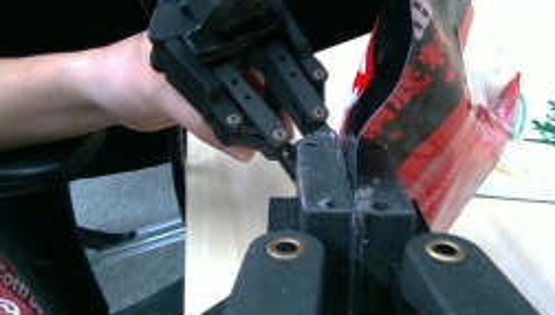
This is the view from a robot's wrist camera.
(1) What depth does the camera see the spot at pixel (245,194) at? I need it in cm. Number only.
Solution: 35.7
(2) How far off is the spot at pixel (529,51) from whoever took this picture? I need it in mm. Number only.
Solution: 382
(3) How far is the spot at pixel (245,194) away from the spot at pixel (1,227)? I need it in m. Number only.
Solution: 0.235
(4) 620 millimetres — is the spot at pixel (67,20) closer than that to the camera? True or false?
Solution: false
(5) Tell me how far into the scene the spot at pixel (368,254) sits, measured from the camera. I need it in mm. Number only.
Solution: 77
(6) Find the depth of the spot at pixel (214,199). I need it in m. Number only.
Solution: 0.366
